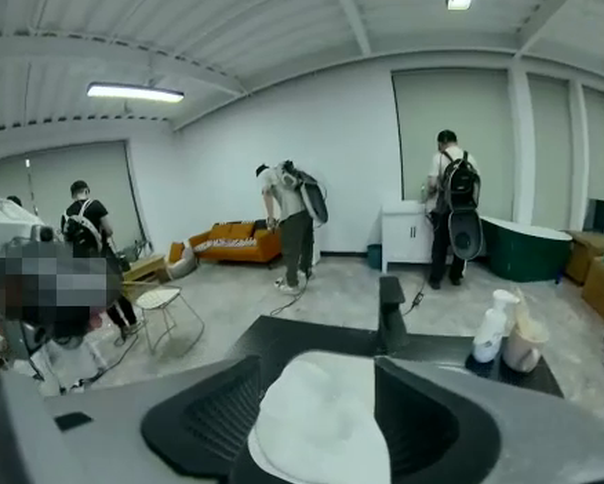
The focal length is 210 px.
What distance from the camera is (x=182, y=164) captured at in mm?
4169

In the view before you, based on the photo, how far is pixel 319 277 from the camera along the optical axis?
2.687 m

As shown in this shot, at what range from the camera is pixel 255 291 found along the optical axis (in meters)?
2.556

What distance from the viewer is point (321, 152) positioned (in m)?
2.937

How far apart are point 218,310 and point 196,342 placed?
52.3cm

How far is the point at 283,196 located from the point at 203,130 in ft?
9.605

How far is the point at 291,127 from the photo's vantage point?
3.013 metres

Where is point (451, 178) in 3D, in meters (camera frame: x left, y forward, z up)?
(-1.340, 1.603, 0.596)

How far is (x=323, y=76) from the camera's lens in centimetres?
258.9

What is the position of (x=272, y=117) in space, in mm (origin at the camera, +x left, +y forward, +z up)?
(482, 3089, 1982)

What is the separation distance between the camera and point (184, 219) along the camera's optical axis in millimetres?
4246

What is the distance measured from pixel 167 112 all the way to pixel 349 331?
4716 mm

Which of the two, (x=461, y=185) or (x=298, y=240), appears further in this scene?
(x=298, y=240)

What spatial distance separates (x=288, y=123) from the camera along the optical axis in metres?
3.010

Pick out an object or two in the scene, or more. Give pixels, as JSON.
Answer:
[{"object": "black faucet", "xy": [390, 305]}]

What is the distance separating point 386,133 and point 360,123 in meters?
0.380

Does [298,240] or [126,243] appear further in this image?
[126,243]

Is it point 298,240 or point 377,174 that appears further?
point 377,174
